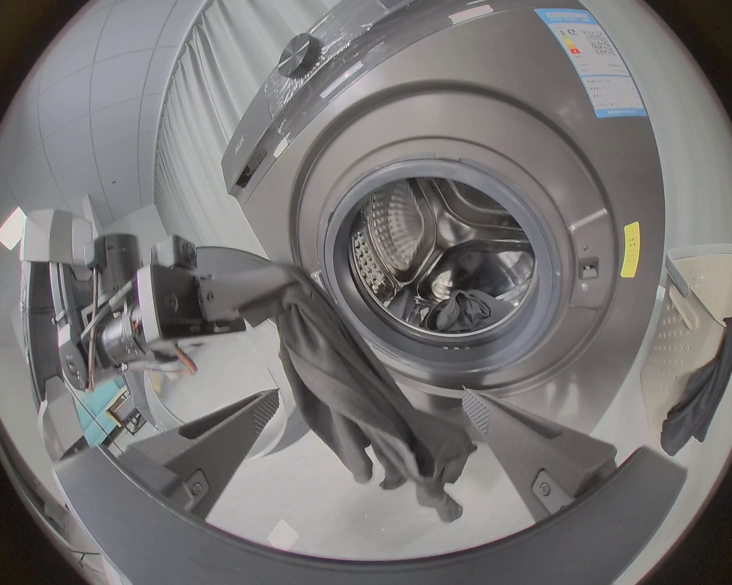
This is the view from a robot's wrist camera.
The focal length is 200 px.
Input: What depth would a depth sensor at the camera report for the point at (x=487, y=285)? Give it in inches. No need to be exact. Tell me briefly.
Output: I'd estimate 20 in.
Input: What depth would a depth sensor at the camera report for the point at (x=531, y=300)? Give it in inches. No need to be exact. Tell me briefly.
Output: I'd estimate 9 in.
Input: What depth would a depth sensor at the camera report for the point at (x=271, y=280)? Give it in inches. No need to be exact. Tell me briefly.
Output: I'd estimate 5 in.
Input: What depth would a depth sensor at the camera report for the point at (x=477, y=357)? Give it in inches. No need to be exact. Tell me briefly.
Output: I'd estimate 11 in.
